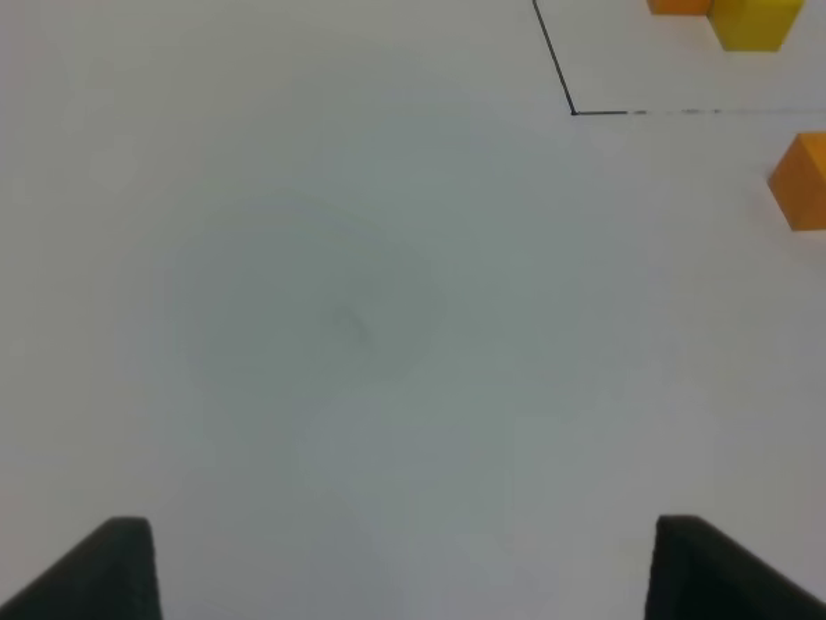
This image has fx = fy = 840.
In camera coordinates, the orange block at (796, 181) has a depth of 47.1 cm.
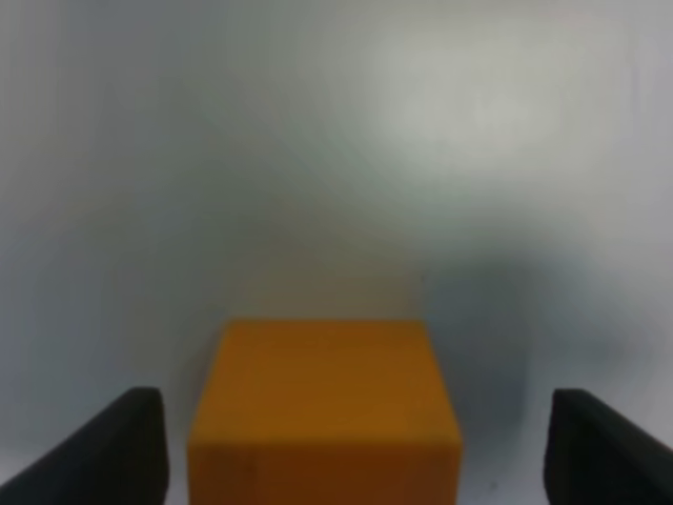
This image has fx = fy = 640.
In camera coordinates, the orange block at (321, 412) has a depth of 10.8 cm.
